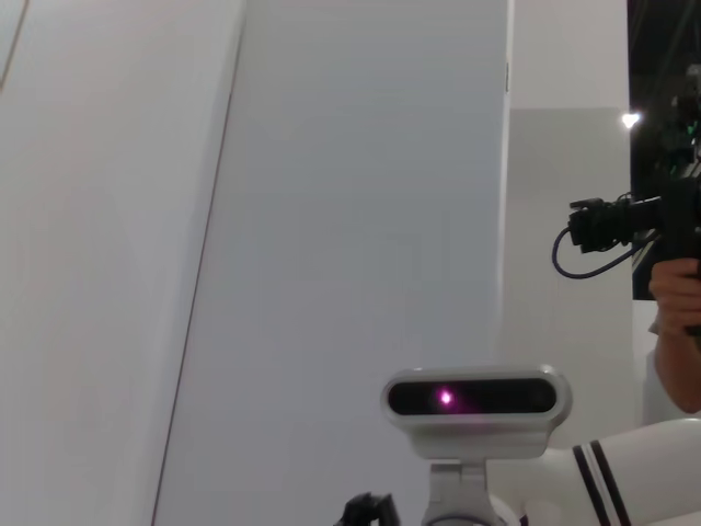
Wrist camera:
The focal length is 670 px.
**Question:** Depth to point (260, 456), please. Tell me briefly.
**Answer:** The distance between the lens and point (260, 456) is 30.0 inches.

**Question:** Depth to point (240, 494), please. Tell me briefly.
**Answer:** The distance between the lens and point (240, 494) is 29.6 inches.

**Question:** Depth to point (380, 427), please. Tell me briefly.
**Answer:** The distance between the lens and point (380, 427) is 29.4 inches.

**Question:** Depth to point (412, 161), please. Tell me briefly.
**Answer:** The distance between the lens and point (412, 161) is 33.0 inches.

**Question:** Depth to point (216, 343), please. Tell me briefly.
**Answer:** The distance between the lens and point (216, 343) is 31.9 inches.

